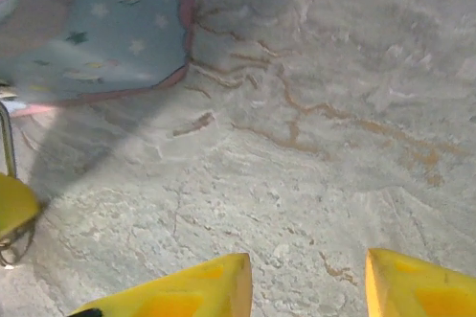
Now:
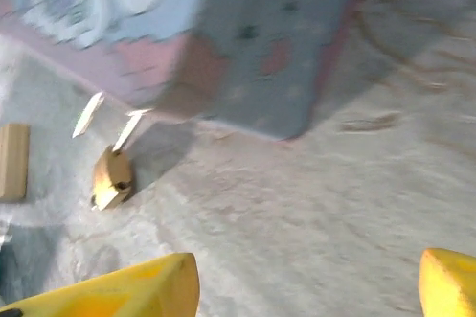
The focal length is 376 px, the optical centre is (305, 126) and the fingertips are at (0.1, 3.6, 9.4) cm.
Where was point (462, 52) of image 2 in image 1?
[248, 52]
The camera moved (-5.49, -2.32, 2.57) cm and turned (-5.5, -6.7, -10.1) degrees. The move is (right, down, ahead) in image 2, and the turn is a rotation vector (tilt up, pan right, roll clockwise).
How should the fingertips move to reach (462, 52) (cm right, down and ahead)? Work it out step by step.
Match in image 1: (248, 52)
Lens distortion: small
Without the rotation = (248, 52) rotated by (5.5, 6.7, 10.1) degrees = (309, 9)
Parallax in x = 309 − 462 = -153 px
Pixels from centre = 309 − 305 = 4 px
Depth = (focal length × move right − pixels from centre × move ahead) ÷ parallax = (376 × (-5.49) − 4 × 2.57) ÷ (-153) = (-2064.24 − 10.28) ÷ (-153) = -2074.52 ÷ (-153) = 13.6 cm
Right of the camera = (x − centre x) × depth ÷ focal length = (462 − 305) × 13.6 ÷ 376 = 5.7 cm
Down from the camera = (y − centre y) × depth ÷ focal length = (52 − 126) × 13.6 ÷ 376 = -2.7 cm
Offset = (right, down, depth) − fingertips = (5.7, -2.7, 13.6) − (0.1, 3.6, 9.4) = (5.6, -6.3, 4.2) cm
Between the fingers? no
